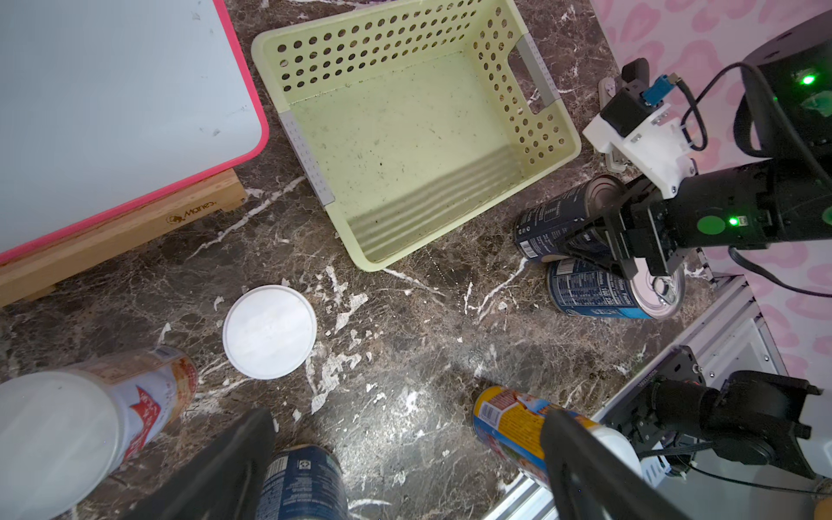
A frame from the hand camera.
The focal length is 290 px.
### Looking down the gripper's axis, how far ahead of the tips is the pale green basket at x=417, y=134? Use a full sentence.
Measured along the approach axis, the fingertips are short of the pale green basket by 331 millimetres.

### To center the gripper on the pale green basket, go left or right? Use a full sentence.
The pale green basket is positioned to the gripper's right.

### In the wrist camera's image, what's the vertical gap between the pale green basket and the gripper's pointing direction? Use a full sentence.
For the arm to point straight at the pale green basket, its up/down shift in the gripper's own frame is 53 millimetres up.

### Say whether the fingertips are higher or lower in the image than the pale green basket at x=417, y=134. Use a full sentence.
In the image, the fingertips appear lower than the pale green basket at x=417, y=134.

